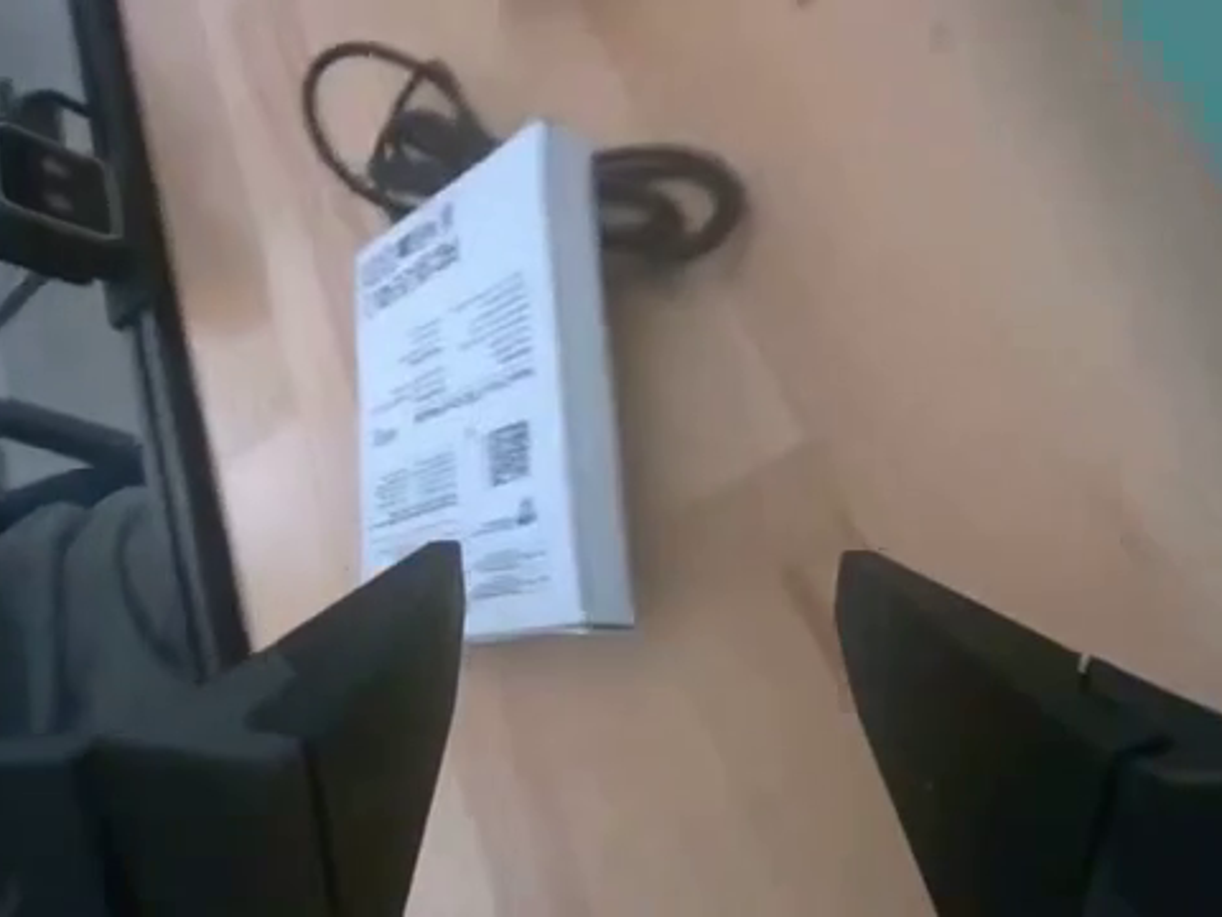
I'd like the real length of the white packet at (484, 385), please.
11.3 cm
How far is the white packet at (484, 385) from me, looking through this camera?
19.4 cm
